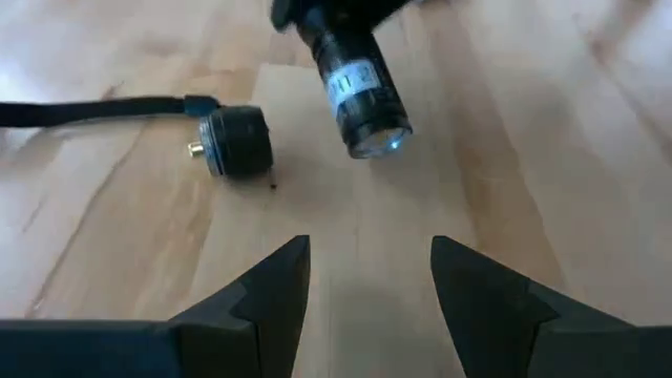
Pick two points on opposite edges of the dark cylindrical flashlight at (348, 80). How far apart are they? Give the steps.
True span ≈ 2.7 cm
Endpoints: (326, 90), (386, 65)
Apparent span = √((386 - 326)² + (90 - 65)²) = 65 px
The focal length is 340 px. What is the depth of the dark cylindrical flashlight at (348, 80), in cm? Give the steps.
Distance from the camera = focal length × true span / apparent span = 340 × 2.7 / 65 = 14.1 cm
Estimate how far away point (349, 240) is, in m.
0.13
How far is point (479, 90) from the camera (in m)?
0.20
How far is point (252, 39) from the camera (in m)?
0.22
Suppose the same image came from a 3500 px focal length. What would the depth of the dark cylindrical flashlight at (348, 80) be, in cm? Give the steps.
Distance from the camera = focal length × true span / apparent span = 3500 × 2.7 / 65 = 145.4 cm
